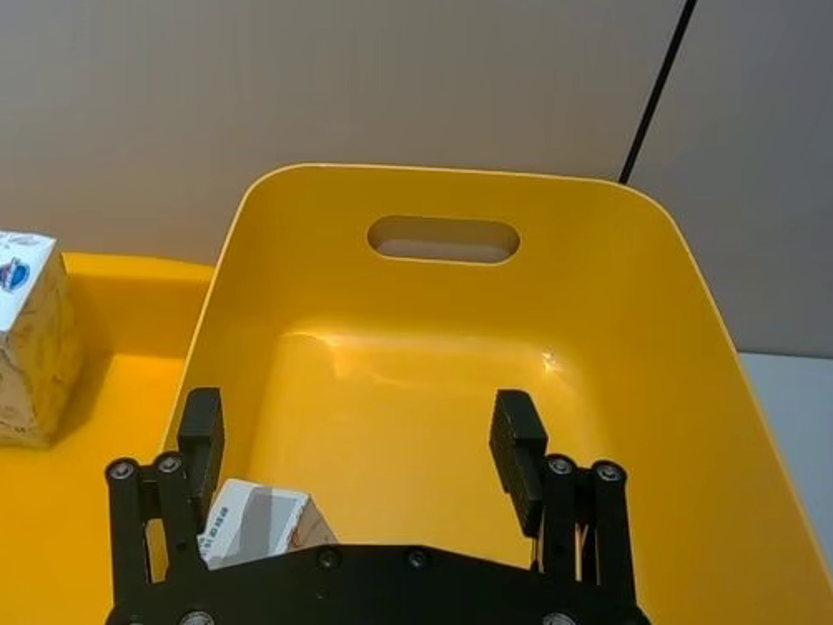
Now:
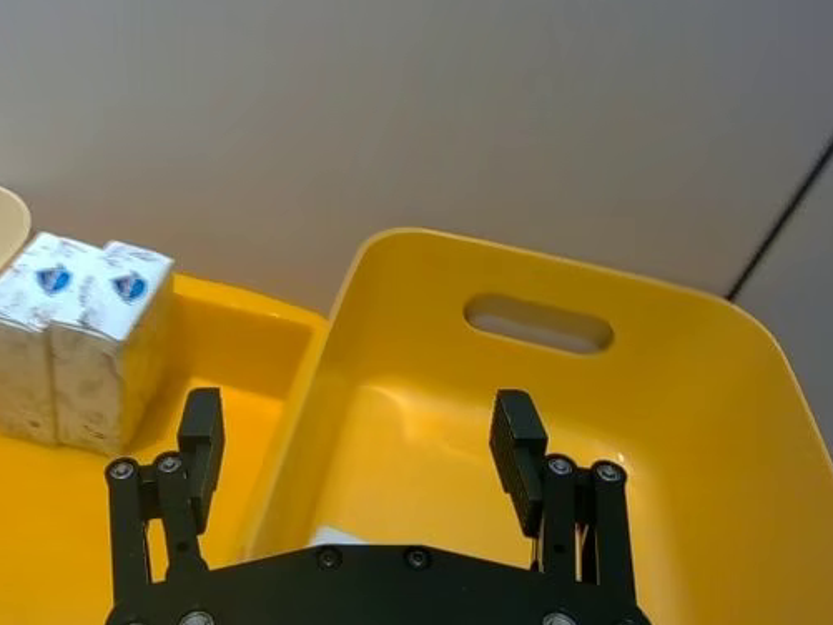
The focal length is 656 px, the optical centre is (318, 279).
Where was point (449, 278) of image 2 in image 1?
[346, 209]
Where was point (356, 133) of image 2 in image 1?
[217, 76]
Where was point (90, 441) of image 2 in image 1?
[12, 436]
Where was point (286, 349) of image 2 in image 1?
[196, 310]
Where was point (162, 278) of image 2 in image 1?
[45, 260]
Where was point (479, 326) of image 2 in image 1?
[387, 252]
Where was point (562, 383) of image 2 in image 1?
[481, 294]
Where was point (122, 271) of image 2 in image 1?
[2, 260]
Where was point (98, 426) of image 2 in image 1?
[15, 420]
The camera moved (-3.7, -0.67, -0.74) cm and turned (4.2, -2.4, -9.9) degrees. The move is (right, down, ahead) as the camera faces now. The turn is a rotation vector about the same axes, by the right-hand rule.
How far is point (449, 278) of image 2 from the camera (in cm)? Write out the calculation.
Same point in image 1: (346, 209)
Lens distortion: small
Corrected for the turn = (346, 209) rotated by (-4.2, 2.4, 9.9) degrees = (381, 265)
Disparity in x = 381 − 449 = -68 px
Pixels from centre = 381 − 318 = 63 px
Depth = (focal length × move right − pixels from centre × move ahead) / disparity = (656 × (-3.7) − 63 × (-0.74)) / (-68) = (-2427.2 − (-46.62)) / (-68) = -2380.58 / (-68) = 35.0 cm
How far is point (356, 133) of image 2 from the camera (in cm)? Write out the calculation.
Same point in image 1: (217, 76)
Lens distortion: small
Corrected for the turn = (217, 76) rotated by (-4.2, 2.4, 9.9) degrees = (278, 117)
Disparity in x = 278 − 356 = -78 px
Pixels from centre = 278 − 318 = -40 px
Depth = (focal length × move right − pixels from centre × move ahead) / disparity = (656 × (-3.7) − (-40) × (-0.74)) / (-78) = (-2427.2 − 29.6) / (-78) = -2456.8 / (-78) = 31.5 cm
